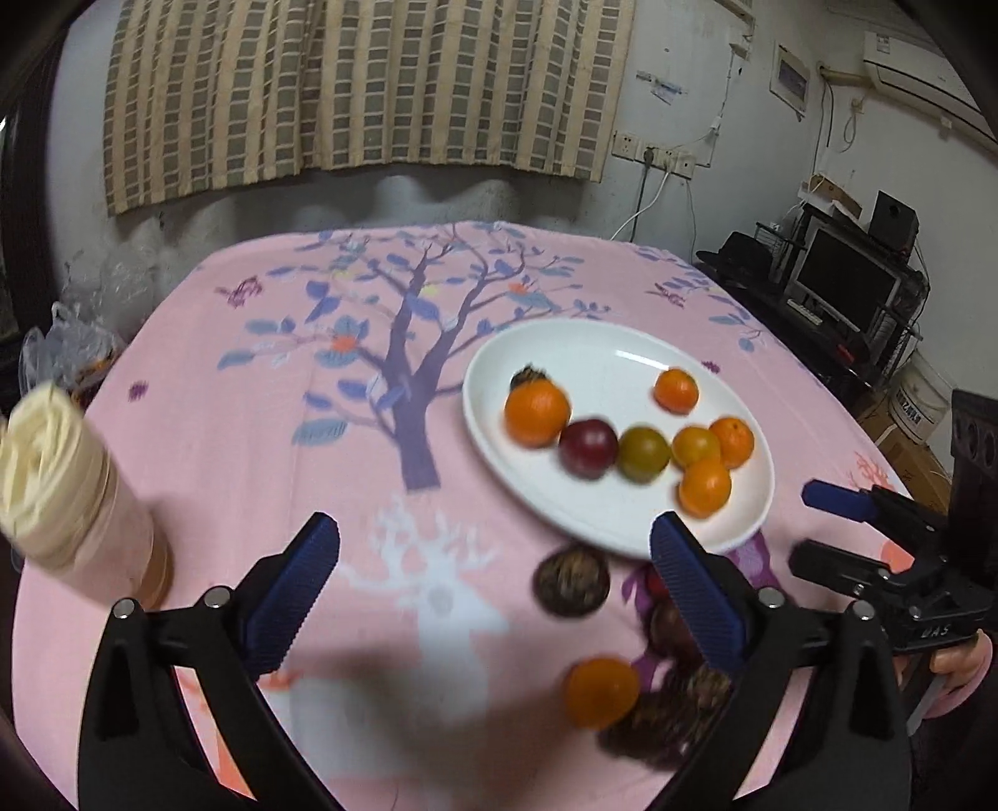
1. In standard image coordinates, where y grows downward, which of the dark red plum or the dark round fruit at (571, 579) has the larger y value?
the dark round fruit
2. Trimming the picture strip by strip from its bottom, does the dark round fruit at (571, 579) survive longer than the greenish fruit at (644, 453)?
no
